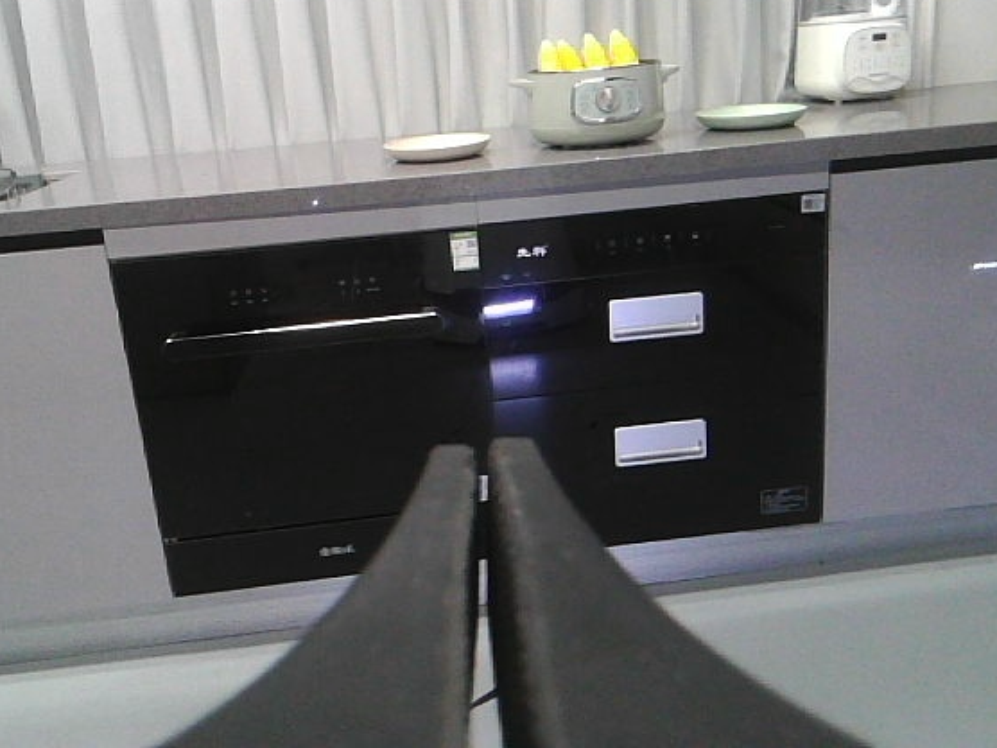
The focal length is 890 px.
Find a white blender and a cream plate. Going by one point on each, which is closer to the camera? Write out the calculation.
White blender: at (854, 47), depth ≈ 181.7 cm
Cream plate: at (449, 146), depth ≈ 160.5 cm
Comparison: 160.5 < 181.7
Answer: cream plate
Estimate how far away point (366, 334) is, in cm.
146.4
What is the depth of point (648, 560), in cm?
162.7
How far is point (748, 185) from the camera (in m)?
1.455
